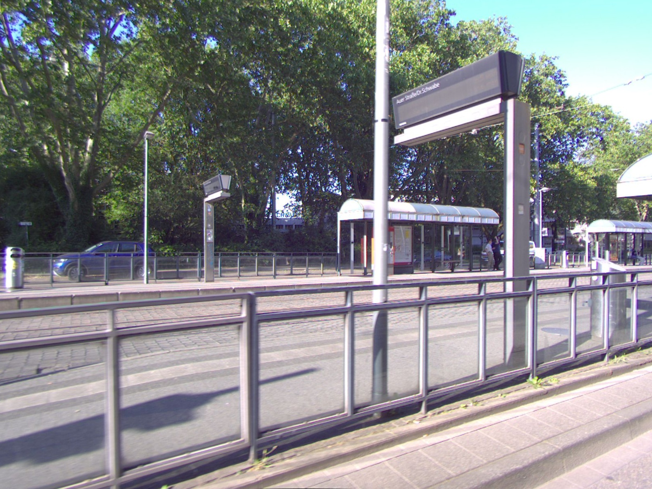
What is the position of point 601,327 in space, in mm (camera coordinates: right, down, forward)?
(3058, 889, 4616)

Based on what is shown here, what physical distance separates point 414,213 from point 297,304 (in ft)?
27.8

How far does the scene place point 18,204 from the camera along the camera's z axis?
21.0 m

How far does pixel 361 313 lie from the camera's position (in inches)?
346

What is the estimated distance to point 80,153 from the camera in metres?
23.2

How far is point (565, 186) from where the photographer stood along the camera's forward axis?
43.5 m

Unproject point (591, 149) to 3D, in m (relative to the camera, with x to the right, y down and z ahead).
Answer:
(27.38, -9.44, 42.88)

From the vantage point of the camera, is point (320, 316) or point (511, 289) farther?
point (320, 316)

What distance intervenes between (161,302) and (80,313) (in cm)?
192

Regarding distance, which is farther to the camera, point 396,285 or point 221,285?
point 221,285

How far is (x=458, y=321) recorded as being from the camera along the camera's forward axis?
250 inches

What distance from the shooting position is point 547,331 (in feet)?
19.0

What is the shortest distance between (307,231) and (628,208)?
6511 centimetres

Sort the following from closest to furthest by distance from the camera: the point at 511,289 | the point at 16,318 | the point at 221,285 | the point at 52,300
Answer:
the point at 511,289 → the point at 16,318 → the point at 52,300 → the point at 221,285

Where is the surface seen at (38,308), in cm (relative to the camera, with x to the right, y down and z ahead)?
(-655, 140, 882)

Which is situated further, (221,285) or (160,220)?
(160,220)

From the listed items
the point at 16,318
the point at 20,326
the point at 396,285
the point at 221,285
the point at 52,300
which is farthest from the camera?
the point at 221,285

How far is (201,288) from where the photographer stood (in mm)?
10872

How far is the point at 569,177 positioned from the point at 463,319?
42.1m

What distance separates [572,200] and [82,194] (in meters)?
44.0

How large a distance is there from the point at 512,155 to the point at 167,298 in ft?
29.2

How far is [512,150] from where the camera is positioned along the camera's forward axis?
13.7ft

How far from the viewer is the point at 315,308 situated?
9514mm
